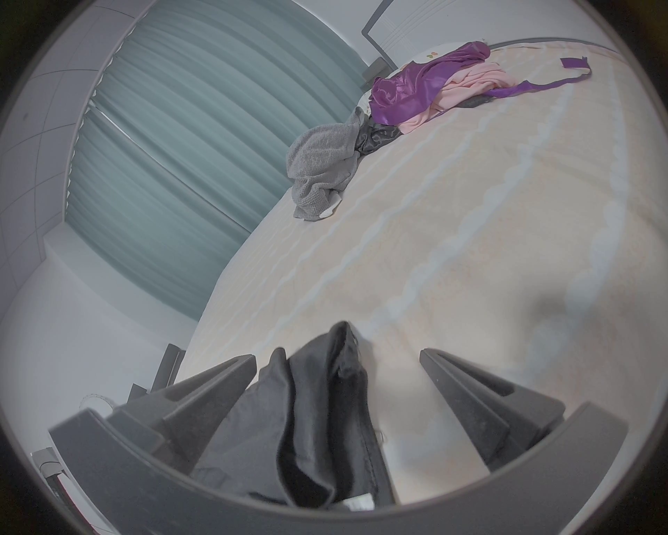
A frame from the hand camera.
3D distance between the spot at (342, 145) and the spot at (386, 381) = 0.384 m.
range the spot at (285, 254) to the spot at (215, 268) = 1.749 m.
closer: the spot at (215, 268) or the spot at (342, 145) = The spot at (342, 145).
